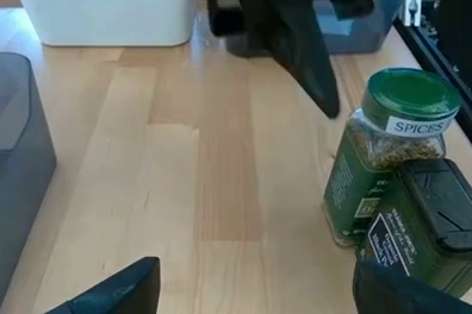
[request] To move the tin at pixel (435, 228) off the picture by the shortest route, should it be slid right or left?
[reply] right
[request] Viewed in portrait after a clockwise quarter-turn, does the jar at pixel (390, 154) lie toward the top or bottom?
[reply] bottom
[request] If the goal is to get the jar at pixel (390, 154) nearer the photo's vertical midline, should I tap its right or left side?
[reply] right
